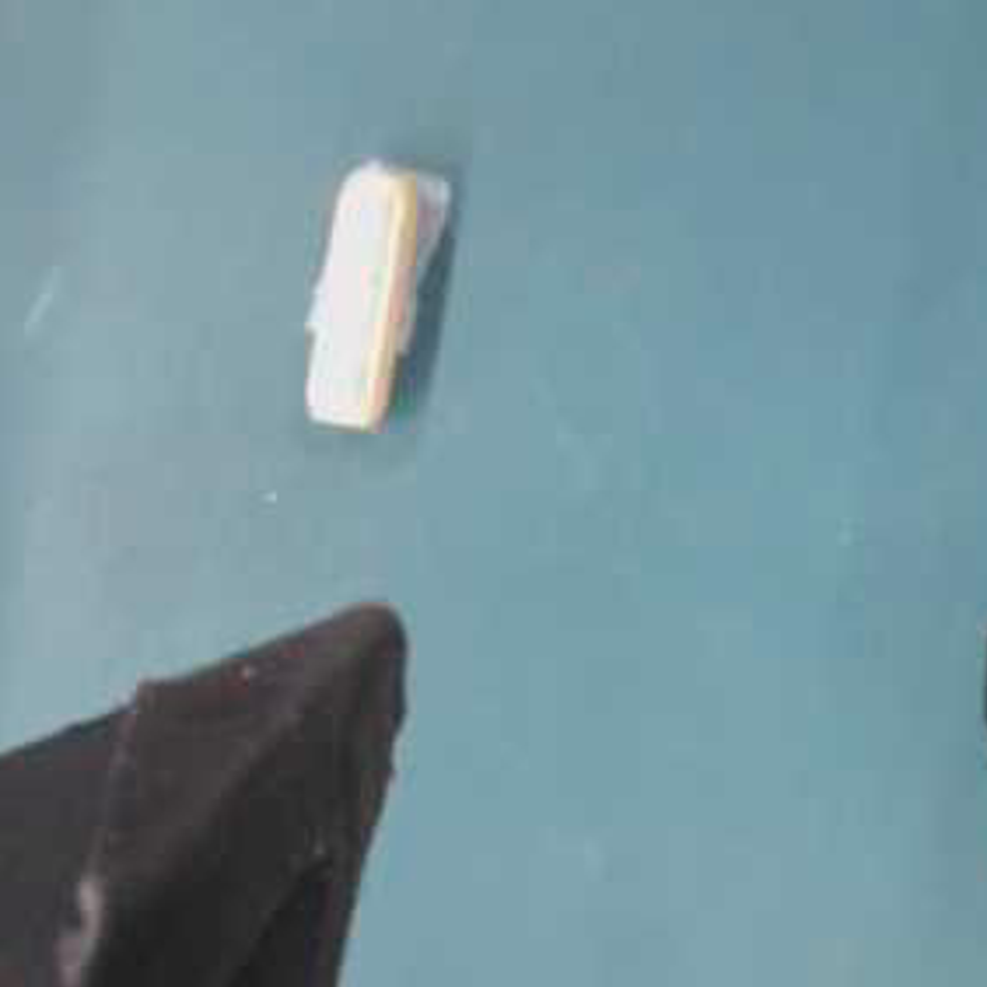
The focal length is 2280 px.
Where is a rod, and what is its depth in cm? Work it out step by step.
Pixel: (372, 295)
Edge pixels: (338, 429), (404, 165)
Span in pixels = √((404 - 338)² + (429 - 165)²) = 272 px
True span ≈ 2.5 cm
Distance from the camera = focal length · true span / span in pixels = 2280 · 2.5 / 272 = 21.0 cm
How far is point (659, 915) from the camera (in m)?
0.221
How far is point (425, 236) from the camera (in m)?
0.212
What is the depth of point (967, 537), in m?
0.216
